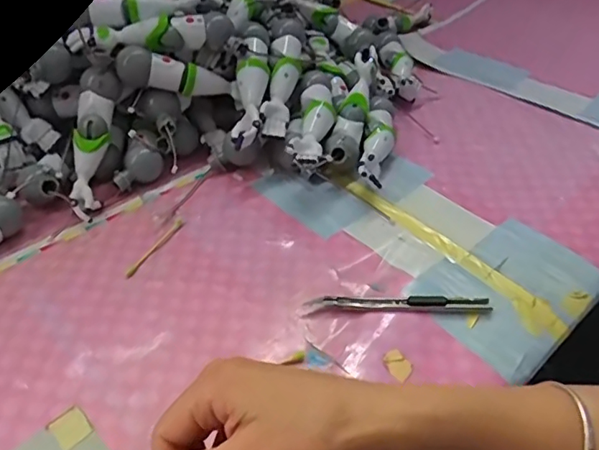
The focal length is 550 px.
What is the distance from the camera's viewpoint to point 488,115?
60.2 centimetres

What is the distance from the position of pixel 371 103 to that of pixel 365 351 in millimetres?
293

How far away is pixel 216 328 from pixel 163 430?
14.1 cm

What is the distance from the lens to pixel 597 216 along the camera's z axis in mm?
490

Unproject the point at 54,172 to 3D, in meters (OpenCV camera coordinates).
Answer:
(-0.220, -0.047, 0.492)

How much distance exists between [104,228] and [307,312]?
0.664 feet

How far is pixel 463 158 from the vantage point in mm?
559

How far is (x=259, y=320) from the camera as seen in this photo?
0.407 meters

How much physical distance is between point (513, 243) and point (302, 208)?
188mm

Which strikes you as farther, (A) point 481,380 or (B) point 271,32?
(B) point 271,32

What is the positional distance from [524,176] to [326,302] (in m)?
0.253

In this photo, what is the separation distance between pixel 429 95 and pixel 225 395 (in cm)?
48.8

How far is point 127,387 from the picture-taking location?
36.6 cm

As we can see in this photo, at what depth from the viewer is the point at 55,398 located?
14.08 inches

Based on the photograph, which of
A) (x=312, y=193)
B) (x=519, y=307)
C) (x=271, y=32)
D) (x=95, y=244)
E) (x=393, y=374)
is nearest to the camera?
(x=393, y=374)

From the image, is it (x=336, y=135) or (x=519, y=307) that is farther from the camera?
(x=336, y=135)

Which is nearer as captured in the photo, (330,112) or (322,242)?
(322,242)

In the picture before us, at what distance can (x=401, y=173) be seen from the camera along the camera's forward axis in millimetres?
536

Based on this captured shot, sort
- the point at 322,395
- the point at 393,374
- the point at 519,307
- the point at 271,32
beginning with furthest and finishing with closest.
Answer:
the point at 271,32 → the point at 519,307 → the point at 393,374 → the point at 322,395

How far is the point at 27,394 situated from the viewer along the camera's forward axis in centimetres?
35.9

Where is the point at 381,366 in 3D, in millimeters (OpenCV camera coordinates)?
(56, 97, 375)

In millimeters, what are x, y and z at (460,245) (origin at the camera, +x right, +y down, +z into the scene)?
(136, 17, 464)

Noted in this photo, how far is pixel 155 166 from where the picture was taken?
52.8cm
